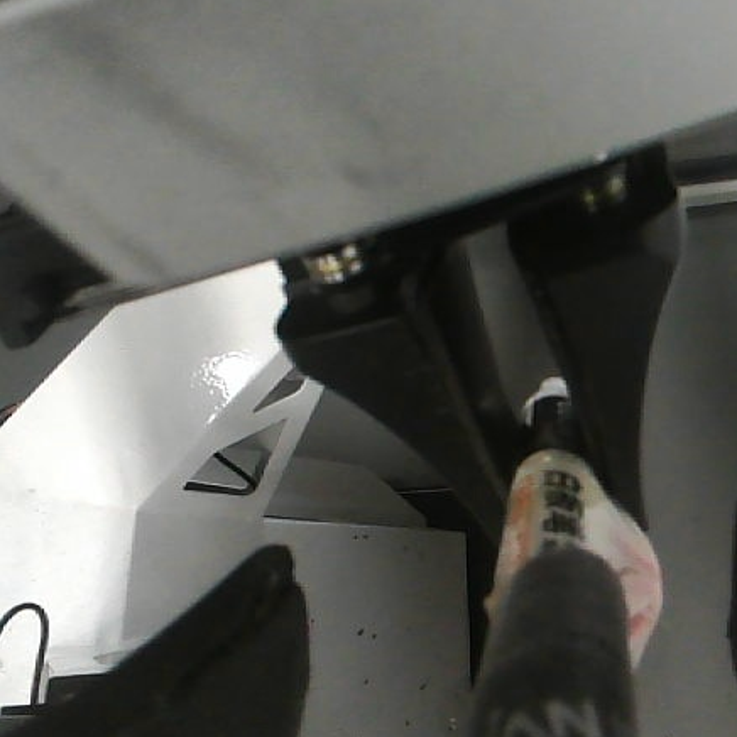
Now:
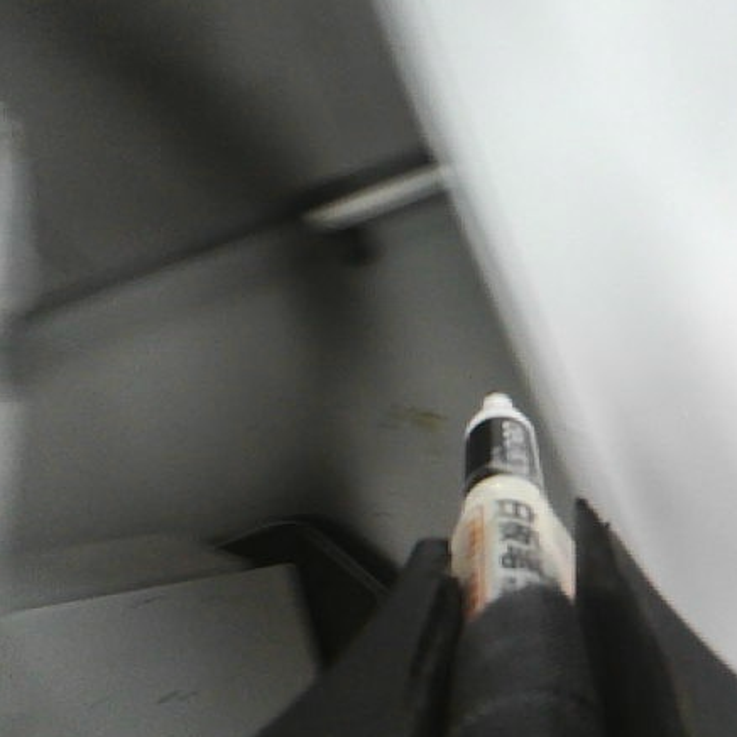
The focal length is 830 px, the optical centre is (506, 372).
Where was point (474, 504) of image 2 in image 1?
moved
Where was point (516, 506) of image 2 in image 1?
moved
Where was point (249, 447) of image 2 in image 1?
hidden
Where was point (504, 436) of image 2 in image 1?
moved
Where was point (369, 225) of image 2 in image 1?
hidden
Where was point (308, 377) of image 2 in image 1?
[510, 358]
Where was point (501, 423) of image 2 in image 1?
moved
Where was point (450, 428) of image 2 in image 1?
hidden
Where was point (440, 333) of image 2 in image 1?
hidden
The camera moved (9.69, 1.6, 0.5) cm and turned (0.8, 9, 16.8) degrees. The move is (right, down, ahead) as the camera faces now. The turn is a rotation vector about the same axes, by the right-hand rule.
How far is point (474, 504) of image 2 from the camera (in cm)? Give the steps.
In image 1: it moved, so can't triangulate
Depth by eye ≈ 13.2 cm
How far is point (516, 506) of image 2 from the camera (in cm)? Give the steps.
In image 1: it moved, so can't triangulate
Depth by eye ≈ 13.0 cm
